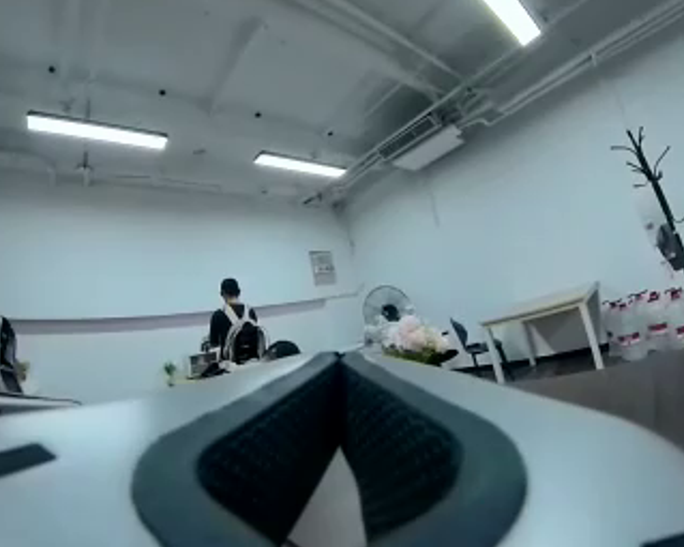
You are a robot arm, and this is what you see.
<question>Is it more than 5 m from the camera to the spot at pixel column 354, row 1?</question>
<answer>no</answer>
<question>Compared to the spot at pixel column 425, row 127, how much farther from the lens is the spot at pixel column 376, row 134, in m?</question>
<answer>~0.69 m</answer>
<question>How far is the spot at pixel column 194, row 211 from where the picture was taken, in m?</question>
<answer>~3.79 m</answer>
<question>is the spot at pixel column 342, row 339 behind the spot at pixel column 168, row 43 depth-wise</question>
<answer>yes</answer>
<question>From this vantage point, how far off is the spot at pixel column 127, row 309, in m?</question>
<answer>~3.17 m</answer>
